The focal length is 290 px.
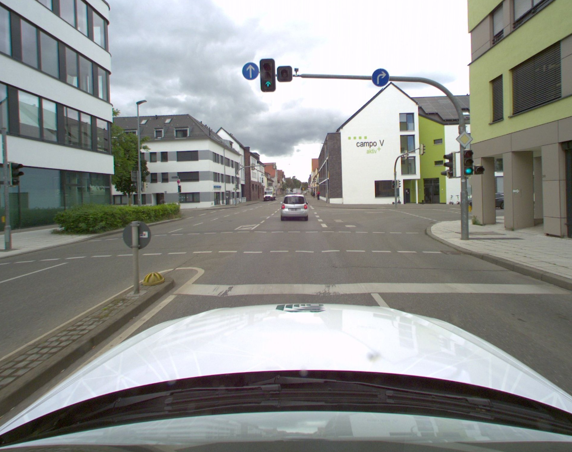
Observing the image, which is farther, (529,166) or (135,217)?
(135,217)

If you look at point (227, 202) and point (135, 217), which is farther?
point (227, 202)

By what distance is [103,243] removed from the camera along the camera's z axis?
1209cm

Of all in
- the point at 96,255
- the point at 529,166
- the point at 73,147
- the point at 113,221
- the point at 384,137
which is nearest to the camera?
the point at 96,255

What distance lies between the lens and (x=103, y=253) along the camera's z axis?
372 inches

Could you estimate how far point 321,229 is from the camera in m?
13.0

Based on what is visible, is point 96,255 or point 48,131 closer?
point 96,255

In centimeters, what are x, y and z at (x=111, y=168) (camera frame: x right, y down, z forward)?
(-1260, -414, 2113)

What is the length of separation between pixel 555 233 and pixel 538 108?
4403 millimetres

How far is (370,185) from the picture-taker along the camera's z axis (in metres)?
38.3

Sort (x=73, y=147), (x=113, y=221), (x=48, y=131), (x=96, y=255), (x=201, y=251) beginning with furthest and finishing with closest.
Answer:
(x=73, y=147)
(x=48, y=131)
(x=113, y=221)
(x=96, y=255)
(x=201, y=251)

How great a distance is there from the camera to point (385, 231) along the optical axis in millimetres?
12205

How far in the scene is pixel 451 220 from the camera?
50.9 ft

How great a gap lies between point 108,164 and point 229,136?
1478 inches

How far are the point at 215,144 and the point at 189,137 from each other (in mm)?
4274

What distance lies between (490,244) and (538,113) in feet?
18.4

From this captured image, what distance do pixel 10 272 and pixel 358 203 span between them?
110ft

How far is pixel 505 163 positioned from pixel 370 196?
26880mm

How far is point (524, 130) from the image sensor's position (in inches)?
413

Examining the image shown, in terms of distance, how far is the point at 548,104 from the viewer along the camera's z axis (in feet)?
30.7

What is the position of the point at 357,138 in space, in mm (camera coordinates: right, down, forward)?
(9553, -11592, 37699)

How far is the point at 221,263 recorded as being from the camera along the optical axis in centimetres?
697

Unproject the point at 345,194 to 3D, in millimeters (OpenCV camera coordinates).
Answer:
(7992, -4202, 38700)
